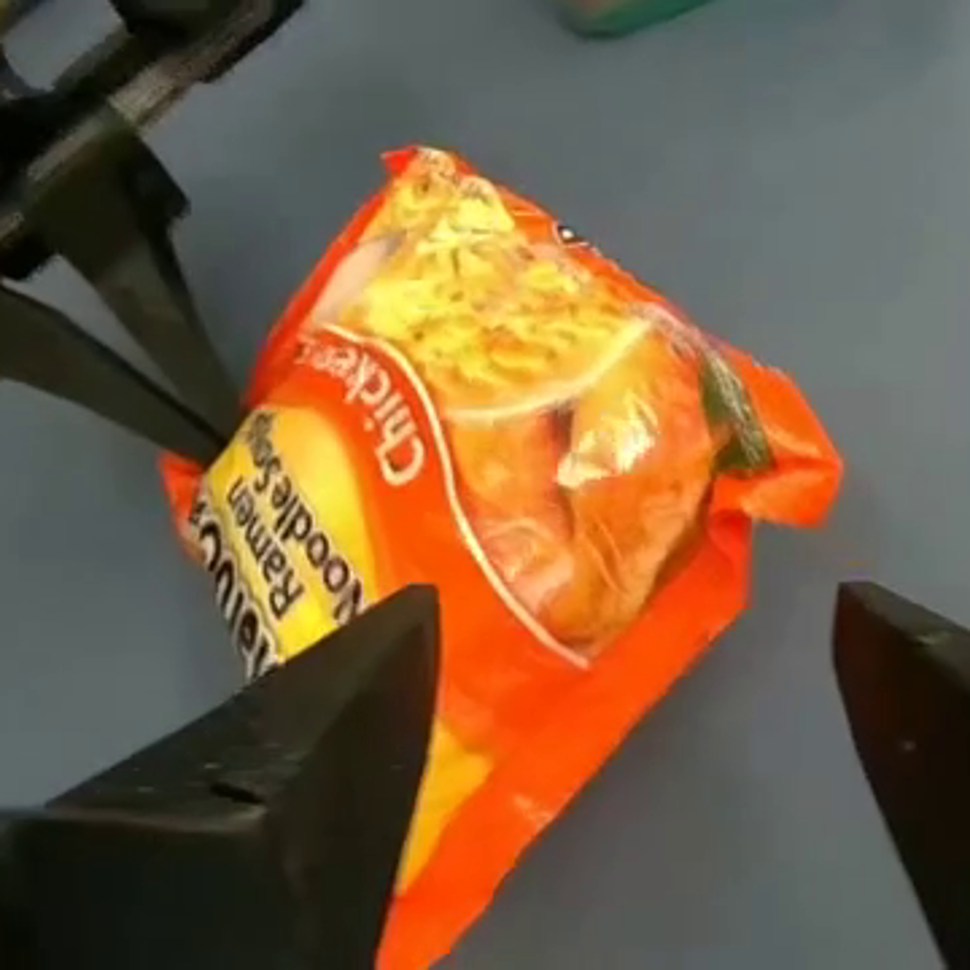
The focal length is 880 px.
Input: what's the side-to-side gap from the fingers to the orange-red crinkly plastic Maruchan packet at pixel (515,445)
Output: From here, 19 mm to the left.
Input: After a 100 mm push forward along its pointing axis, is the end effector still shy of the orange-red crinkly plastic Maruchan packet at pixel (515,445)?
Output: No
